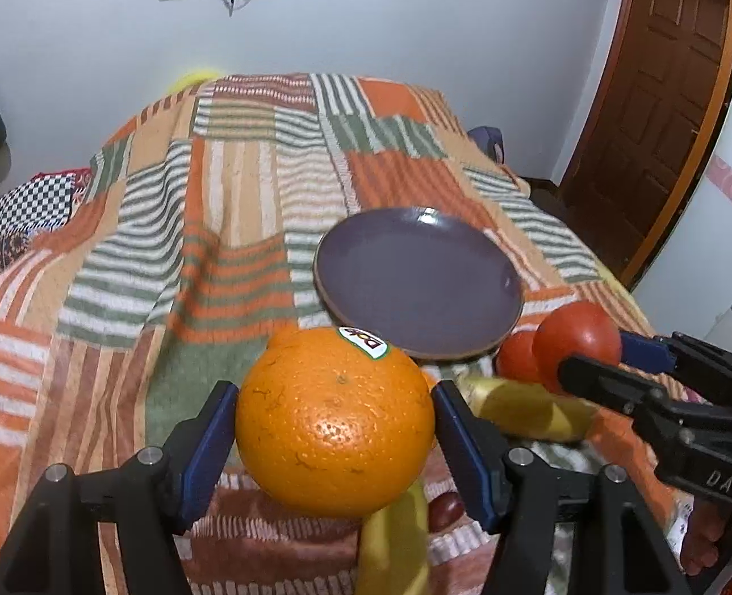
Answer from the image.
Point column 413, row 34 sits 44.3 inches from the camera.
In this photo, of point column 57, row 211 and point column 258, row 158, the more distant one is point column 57, row 211.
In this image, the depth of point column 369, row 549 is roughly 5.6 inches.
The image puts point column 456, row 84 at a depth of 53.9 inches.
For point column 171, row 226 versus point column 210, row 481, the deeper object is point column 171, row 226.
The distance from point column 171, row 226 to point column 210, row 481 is 11.5 inches.
